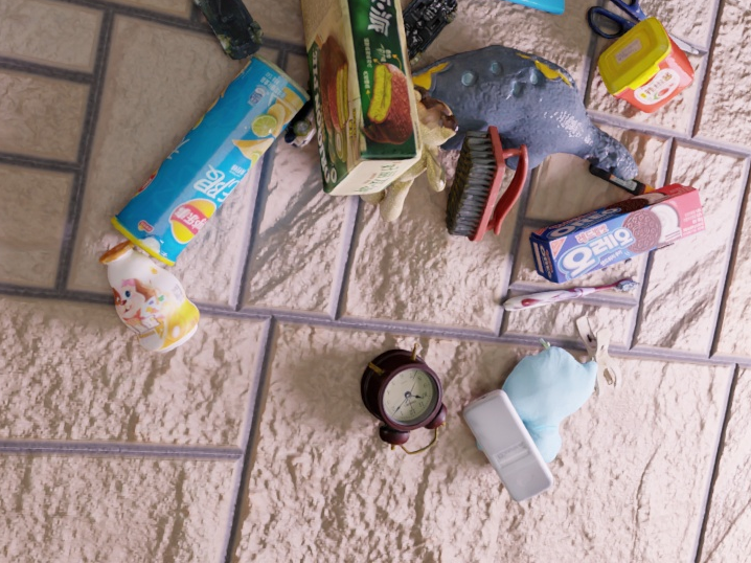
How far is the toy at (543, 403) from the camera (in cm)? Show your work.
Edge pixels: (594, 361), (540, 456)
True size across the view ≈ 12.9 cm
Apparent size = sqrt((594 - 540)^2 + (456 - 361)^2) = 109 px
Focal length ≈ 960 px
Distance from the camera = focal length * true size / apparent size = 960 * 12.9 / 109 = 113.6 cm
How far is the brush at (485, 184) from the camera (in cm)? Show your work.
Edge pixels: (494, 125), (461, 236)
True size across the view ≈ 12.4 cm
Apparent size = sqrt((494 - 461)^2 + (236 - 125)^2) = 116 px
Distance from the camera = focal length * true size / apparent size = 960 * 12.4 / 116 = 102.6 cm
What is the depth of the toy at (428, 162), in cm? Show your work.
Edge pixels: (445, 104), (389, 222)
True size across the view ≈ 13.4 cm
Apparent size = sqrt((445 - 389)^2 + (222 - 104)^2) = 131 px
Distance from the camera = focal length * true size / apparent size = 960 * 13.4 / 131 = 98.2 cm
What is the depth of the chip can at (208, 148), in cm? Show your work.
Edge pixels: (285, 73), (137, 246)
True size across the view ≈ 21.9 cm
Apparent size = sqrt((285 - 137)^2 + (246 - 73)^2) = 228 px
Distance from the camera = focal length * true size / apparent size = 960 * 21.9 / 228 = 92.2 cm
